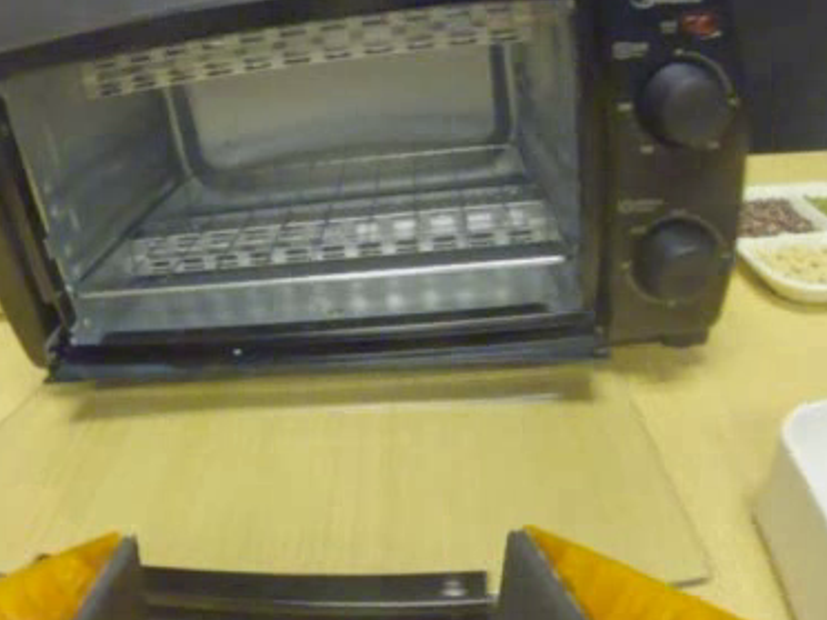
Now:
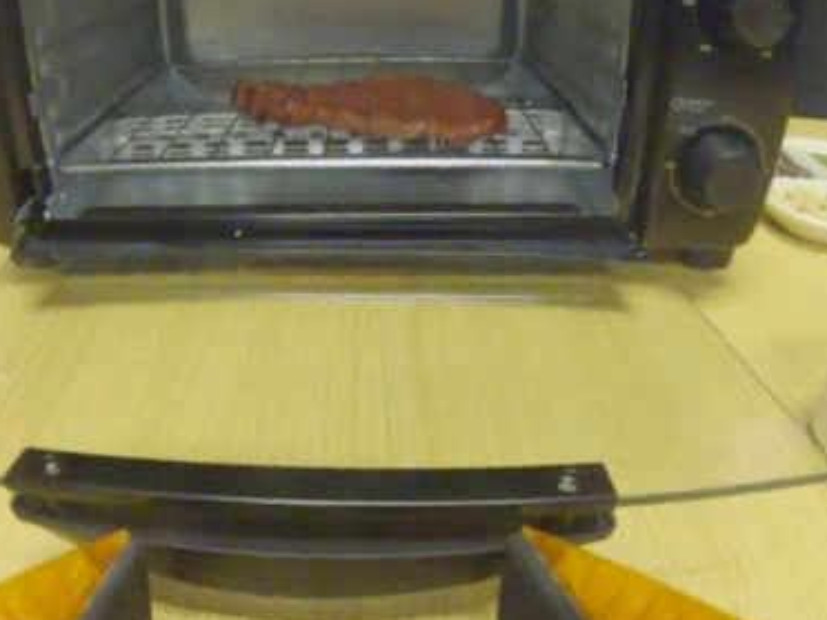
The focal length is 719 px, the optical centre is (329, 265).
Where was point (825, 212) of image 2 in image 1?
[817, 270]
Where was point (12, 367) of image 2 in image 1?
[49, 478]
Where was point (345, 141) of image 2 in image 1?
[342, 247]
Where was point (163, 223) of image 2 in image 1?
[171, 345]
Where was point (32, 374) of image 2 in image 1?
[65, 483]
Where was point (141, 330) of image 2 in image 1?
[158, 441]
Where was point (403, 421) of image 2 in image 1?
[370, 523]
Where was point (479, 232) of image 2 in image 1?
[452, 338]
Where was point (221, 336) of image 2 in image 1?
[225, 446]
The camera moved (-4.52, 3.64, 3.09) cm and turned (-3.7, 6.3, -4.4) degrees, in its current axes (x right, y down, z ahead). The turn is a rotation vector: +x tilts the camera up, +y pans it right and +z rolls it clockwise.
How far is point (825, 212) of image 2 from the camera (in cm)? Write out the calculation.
Match in image 1: (817, 270)
Lens distortion: too large to triangulate
Depth by eye: about 35.0 cm
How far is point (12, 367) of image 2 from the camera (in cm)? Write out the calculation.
Match in image 1: (49, 478)
Lens distortion: too large to triangulate
Depth by eye: about 26.1 cm
